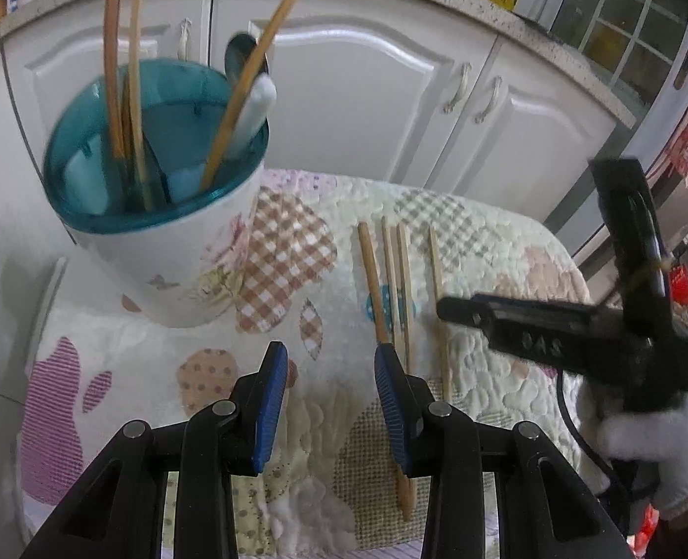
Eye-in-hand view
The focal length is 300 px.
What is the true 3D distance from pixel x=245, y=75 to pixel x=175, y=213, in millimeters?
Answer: 65 millimeters
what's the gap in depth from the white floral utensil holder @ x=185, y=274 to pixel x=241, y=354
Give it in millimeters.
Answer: 54 millimeters
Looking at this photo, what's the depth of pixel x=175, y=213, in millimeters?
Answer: 99 millimeters
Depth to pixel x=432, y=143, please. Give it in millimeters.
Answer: 530 millimeters
